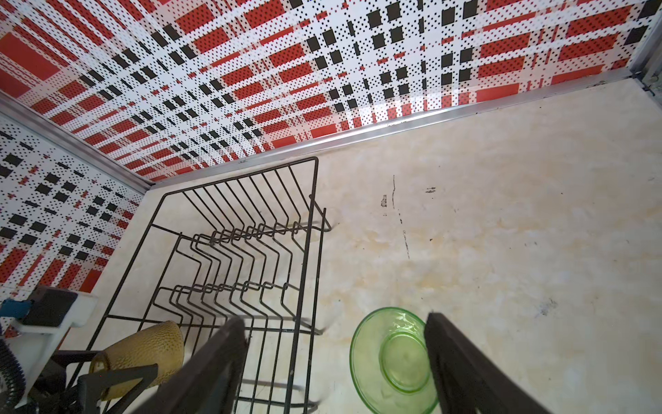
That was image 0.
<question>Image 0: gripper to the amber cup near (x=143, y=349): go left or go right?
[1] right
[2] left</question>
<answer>[2]</answer>
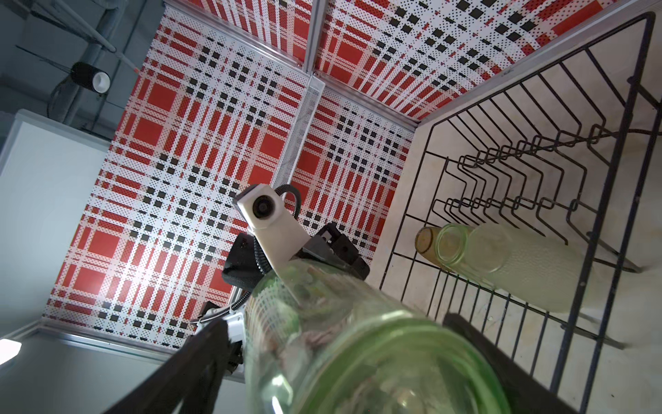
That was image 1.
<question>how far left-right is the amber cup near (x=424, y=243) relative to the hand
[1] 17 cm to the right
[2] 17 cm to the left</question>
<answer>[1]</answer>
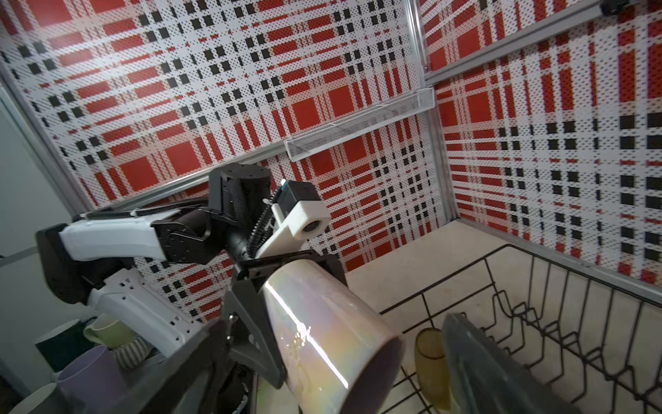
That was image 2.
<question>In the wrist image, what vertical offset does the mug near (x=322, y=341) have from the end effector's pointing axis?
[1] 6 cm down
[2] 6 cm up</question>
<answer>[1]</answer>
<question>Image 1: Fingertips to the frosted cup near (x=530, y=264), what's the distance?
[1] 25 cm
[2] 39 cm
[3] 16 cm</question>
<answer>[1]</answer>
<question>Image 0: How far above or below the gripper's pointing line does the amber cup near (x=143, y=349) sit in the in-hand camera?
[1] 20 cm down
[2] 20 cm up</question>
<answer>[1]</answer>
